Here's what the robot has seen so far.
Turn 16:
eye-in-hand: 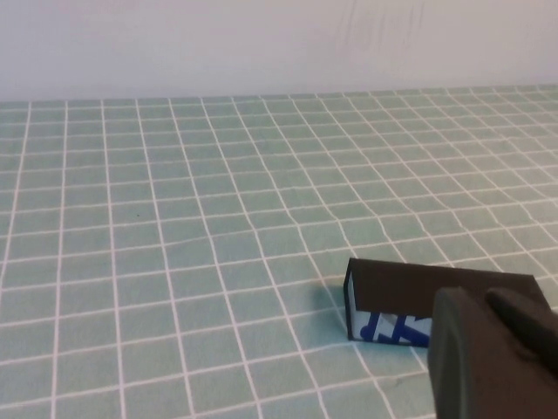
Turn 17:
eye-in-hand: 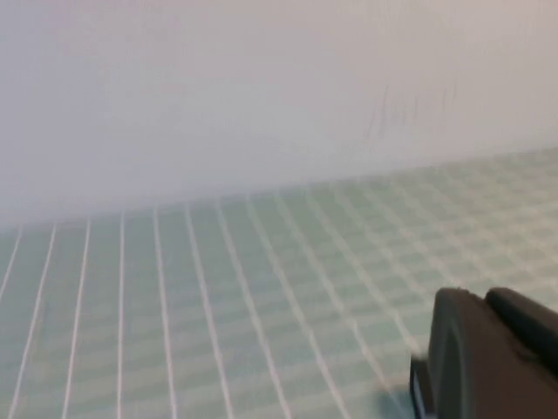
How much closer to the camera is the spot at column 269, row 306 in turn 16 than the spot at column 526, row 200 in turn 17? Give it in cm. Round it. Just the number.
32
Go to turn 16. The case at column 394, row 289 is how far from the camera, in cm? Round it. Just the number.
46
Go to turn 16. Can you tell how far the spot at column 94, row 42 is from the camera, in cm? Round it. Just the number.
75
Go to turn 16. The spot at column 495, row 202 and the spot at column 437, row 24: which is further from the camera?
spot at column 437, row 24
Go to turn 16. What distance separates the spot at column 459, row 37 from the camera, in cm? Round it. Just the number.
91
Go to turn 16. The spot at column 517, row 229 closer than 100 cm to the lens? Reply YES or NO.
YES
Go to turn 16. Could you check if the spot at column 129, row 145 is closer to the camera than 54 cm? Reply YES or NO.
NO
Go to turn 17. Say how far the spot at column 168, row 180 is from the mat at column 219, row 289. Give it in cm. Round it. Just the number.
24
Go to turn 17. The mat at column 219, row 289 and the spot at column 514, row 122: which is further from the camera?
spot at column 514, row 122
